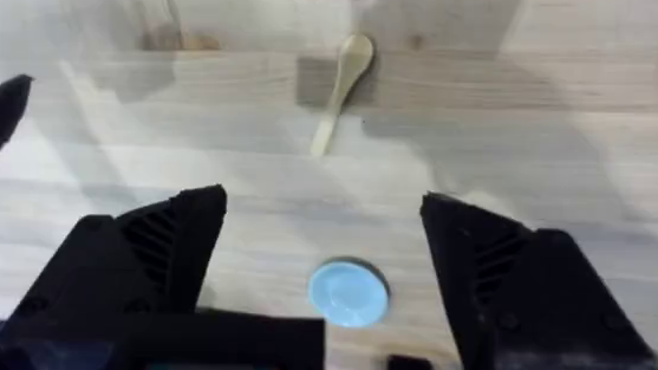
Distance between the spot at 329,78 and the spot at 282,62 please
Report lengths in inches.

approx. 1.6 inches

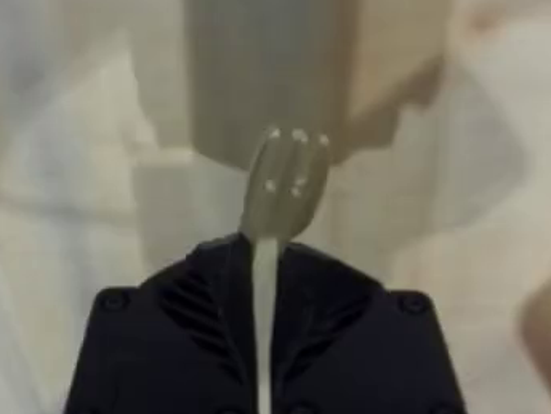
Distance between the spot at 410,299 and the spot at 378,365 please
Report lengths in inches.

approx. 1.0 inches

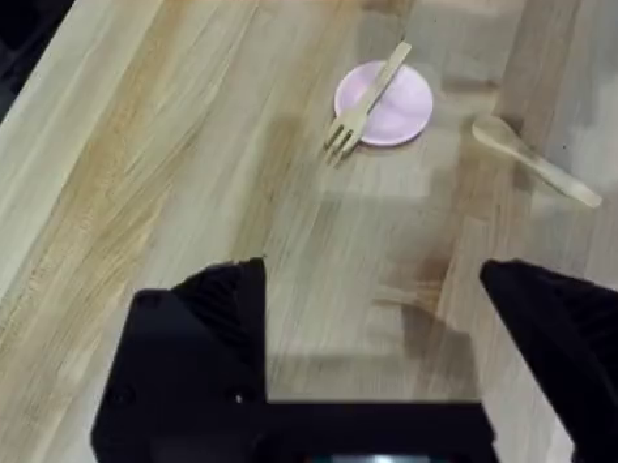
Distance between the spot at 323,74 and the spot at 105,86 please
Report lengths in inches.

approx. 7.0 inches

